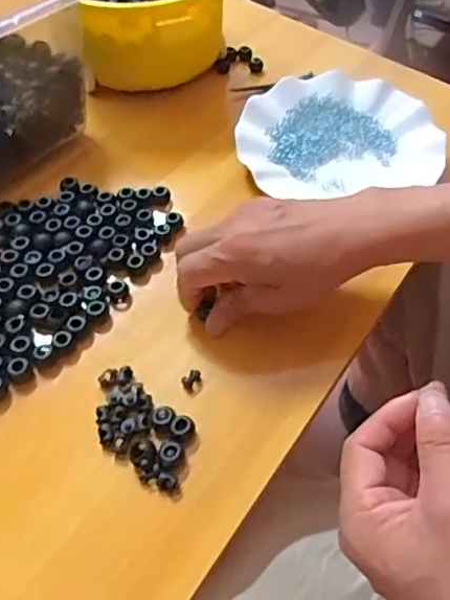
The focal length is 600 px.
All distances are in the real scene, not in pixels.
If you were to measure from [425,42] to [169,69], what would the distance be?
4.064 ft

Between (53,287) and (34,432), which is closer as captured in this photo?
(34,432)

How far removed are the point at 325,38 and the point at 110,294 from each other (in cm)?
40.5

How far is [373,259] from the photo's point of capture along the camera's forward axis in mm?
385

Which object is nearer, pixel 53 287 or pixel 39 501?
pixel 39 501

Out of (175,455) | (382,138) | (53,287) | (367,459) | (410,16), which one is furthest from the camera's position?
(410,16)

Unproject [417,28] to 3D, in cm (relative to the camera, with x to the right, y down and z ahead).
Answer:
(52.4, -74.6, 149.2)

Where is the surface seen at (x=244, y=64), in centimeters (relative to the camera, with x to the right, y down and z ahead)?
(2.2, -25.4, 61.7)

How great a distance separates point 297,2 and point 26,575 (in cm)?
166.3

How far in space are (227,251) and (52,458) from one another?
0.530 feet

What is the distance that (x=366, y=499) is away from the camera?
0.948ft

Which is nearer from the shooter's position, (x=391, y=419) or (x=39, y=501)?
(x=391, y=419)

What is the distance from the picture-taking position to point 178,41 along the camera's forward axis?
532mm

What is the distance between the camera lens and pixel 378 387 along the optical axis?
0.73 m

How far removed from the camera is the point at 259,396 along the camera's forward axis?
403 mm

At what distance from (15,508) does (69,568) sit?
0.05 meters

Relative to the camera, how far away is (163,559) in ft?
1.18

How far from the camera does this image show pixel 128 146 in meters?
0.56

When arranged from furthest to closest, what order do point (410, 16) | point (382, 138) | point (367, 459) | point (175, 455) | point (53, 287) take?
point (410, 16)
point (382, 138)
point (53, 287)
point (175, 455)
point (367, 459)

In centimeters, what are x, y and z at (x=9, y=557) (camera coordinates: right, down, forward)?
(-11.0, 13.5, 36.5)

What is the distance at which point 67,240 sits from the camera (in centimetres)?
47.0

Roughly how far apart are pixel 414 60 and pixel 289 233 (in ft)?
4.85

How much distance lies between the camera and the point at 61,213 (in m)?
0.49
